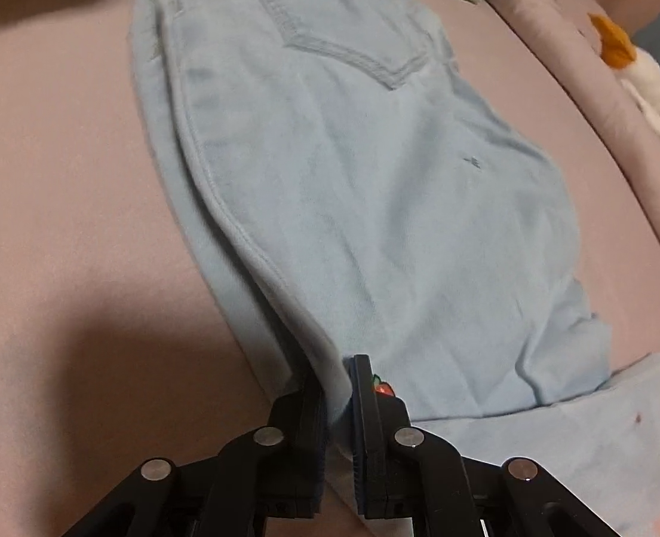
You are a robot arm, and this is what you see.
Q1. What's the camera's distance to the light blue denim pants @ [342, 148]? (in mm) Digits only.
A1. 168

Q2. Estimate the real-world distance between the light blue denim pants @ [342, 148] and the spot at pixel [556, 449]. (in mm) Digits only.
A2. 203

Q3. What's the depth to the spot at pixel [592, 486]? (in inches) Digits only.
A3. 6.3

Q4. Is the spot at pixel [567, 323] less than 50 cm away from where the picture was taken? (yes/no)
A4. yes

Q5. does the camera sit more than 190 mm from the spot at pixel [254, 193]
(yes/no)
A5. no

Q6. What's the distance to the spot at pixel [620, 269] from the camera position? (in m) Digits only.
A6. 0.288

